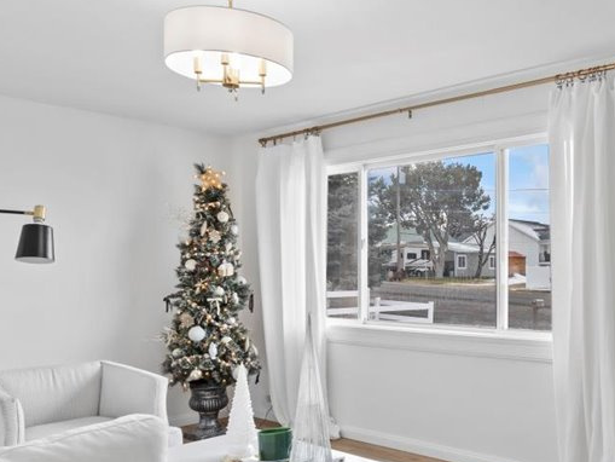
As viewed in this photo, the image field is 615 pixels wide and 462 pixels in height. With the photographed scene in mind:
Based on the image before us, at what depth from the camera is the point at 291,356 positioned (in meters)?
5.28

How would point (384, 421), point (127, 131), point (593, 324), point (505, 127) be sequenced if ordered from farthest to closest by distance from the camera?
1. point (127, 131)
2. point (384, 421)
3. point (505, 127)
4. point (593, 324)

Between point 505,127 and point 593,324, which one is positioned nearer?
point 593,324

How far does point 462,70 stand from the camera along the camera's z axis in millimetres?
3768

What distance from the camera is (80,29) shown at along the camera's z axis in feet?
11.7

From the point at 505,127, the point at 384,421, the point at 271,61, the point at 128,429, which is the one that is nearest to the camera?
the point at 128,429

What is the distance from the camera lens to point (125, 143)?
5551 mm

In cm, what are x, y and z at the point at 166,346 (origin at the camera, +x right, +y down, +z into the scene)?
(-101, 90, 532)

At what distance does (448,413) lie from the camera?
163 inches

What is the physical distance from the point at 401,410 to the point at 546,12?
9.28 ft

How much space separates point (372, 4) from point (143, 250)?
3.32 meters

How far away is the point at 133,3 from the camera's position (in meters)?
3.15

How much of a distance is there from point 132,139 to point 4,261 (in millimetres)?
1286

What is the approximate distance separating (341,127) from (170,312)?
2077 millimetres

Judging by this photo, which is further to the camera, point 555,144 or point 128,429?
point 555,144

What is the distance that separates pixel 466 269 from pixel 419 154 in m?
0.87

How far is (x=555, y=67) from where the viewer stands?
3.56 m

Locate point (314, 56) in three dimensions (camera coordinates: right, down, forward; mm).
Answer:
(74, -952, 3683)

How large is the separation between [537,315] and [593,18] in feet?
5.77

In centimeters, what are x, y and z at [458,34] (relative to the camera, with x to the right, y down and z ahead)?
(77, -98, 319)

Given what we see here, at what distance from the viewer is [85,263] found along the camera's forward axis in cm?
531

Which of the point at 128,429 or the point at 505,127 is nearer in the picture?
the point at 128,429

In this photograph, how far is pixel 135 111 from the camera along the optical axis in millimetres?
5347
